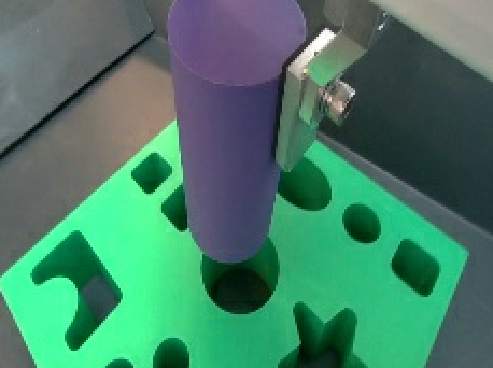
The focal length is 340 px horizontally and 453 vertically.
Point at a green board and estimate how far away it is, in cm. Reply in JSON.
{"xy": [132, 332], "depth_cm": 20.7}
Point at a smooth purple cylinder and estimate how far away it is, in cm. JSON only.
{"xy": [231, 35], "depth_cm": 11.4}
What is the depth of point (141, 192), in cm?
26.4
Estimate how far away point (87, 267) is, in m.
0.27
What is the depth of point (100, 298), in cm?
26.8
